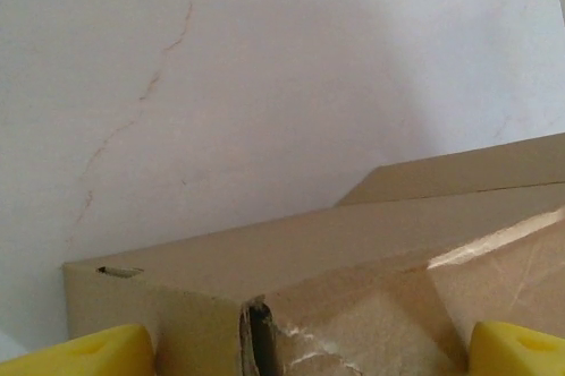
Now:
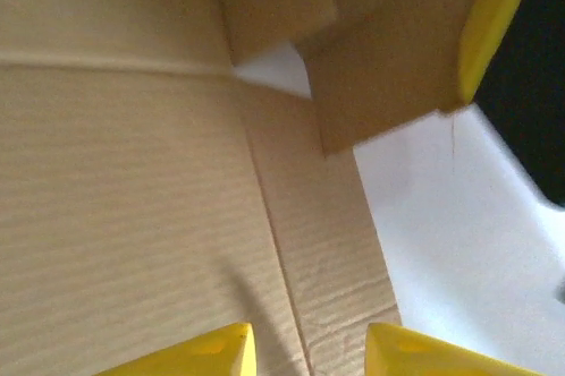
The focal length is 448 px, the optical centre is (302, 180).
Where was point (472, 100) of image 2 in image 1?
moved
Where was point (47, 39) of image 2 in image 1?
[250, 222]
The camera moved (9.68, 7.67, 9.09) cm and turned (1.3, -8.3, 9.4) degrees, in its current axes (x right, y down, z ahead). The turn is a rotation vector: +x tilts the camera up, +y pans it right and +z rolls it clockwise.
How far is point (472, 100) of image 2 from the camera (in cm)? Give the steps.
Same point in image 1: it moved, so can't triangulate
Depth by eye: about 11.6 cm
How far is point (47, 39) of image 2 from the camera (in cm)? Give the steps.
Same point in image 1: (250, 222)
Lens distortion: small
With the camera's turn undone = (250, 222) rotated by (-1.3, 8.3, -9.4) degrees = (323, 235)
Shift in x = 323 - 47 = 276 px
Pixels from centre = 323 - 302 = 21 px
Depth = (focal length * move right - pixels from centre * move ahead) / shift = (448 * 9.68 - 21 * 9.09) / 276 = (4336.64 - 190.89) / 276 = 4145.75 / 276 = 15.0 cm
